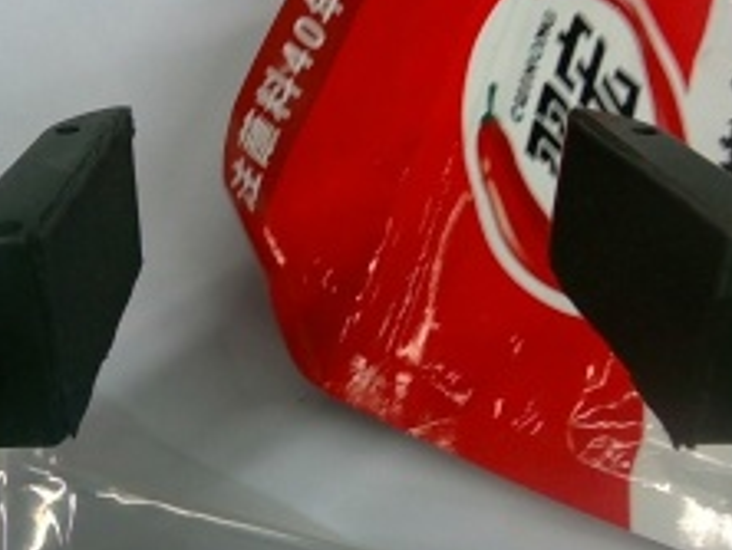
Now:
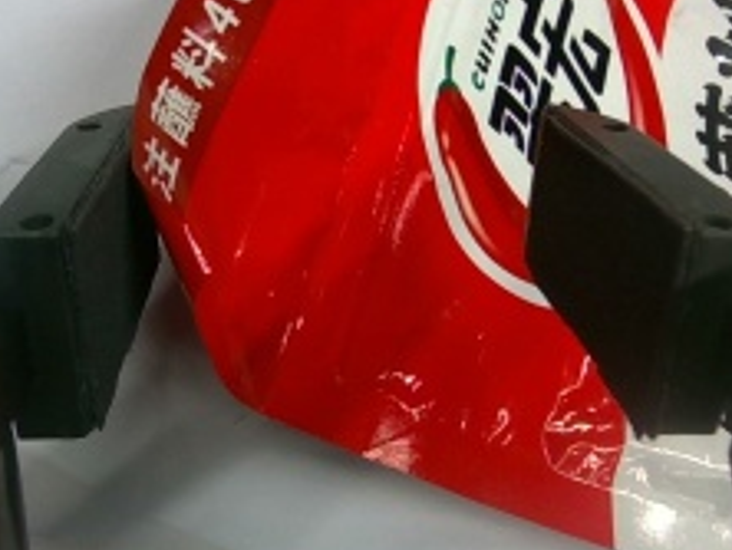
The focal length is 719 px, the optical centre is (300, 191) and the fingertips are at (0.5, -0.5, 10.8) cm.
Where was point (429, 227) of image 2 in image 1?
[469, 241]
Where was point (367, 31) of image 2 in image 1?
[419, 70]
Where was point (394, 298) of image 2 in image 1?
[438, 301]
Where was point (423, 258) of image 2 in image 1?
[463, 268]
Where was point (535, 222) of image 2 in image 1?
[561, 227]
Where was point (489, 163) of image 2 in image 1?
[524, 186]
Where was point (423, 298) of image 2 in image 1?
[463, 302]
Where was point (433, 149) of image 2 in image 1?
[474, 173]
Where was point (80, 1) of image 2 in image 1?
[176, 41]
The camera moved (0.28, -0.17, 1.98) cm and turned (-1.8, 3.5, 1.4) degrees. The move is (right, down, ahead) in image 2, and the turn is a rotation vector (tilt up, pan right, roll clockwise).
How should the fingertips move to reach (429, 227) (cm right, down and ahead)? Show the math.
Same point in image 1: (469, 241)
Lens distortion: small, but the parallax is too slight for a reliable depth
Depth by eye ~ 11.9 cm
Right of the camera = (x - centre x) * depth / focal length = (429 - 300) * 11.9 / 719 = 2.1 cm
Down from the camera = (y - centre y) * depth / focal length = (227 - 191) * 11.9 / 719 = 0.6 cm
Offset = (right, down, depth) - fingertips = (2.1, 0.6, 11.9) - (0.5, -0.5, 10.8) = (1.6, 1.1, 1.1) cm
Would the fingertips close on that exact spot? maybe
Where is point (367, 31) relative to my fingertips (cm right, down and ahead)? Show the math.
Same point in image 1: (419, 70)
Lens distortion: small
Corrected for the turn = (419, 70) rotated by (1.8, -3.5, -1.4) degrees = (372, 45)
Disparity in y = 45 - 31 = 14 px
Pixels from centre = 45 - 191 = -146 px
Depth = (focal length * move down - pixels from centre * move ahead) / disparity = (719 * (-0.17) - (-146) * 1.98) / 14 = (-122.23 - (-289.08)) / 14 = 166.85 / 14 = 11.9 cm
Right of the camera = (x - centre x) * depth / focal length = (367 - 300) * 11.9 / 719 = 1.1 cm
Down from the camera = (y - centre y) * depth / focal length = (31 - 191) * 11.9 / 719 = -2.6 cm
Offset = (right, down, depth) - fingertips = (1.1, -2.6, 11.9) - (0.5, -0.5, 10.8) = (0.6, -2.1, 1.1) cm
Would the fingertips close on that exact spot? no
